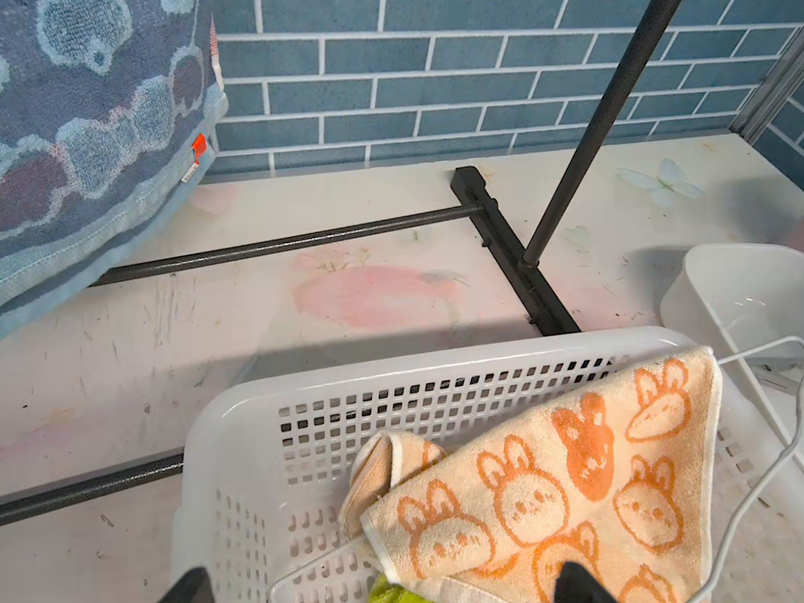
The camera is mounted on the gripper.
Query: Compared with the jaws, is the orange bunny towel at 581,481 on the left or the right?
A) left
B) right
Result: B
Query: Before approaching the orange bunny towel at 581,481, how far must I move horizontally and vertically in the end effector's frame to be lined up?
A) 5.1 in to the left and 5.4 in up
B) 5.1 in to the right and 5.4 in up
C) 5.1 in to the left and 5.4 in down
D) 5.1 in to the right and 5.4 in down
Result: D
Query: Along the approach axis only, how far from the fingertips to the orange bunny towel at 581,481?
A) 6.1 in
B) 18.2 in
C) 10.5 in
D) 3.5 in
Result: A
